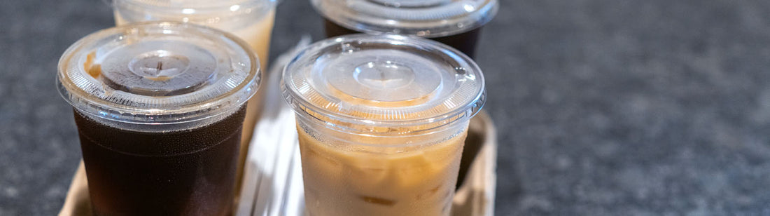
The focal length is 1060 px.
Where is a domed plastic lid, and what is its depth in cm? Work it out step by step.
Position in the image: (158, 74)
Opposite edges: (58, 76), (258, 72)
Apparent size = √((258 − 58)² + (76 − 72)²) = 200 px
Physical size ≈ 9.9 cm
Distance from the camera = focal length × physical size ÷ apparent size = 1060 × 9.9 ÷ 200 = 52.5 cm
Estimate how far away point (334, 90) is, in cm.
53.0
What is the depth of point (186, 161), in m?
0.526
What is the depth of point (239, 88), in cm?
51.8
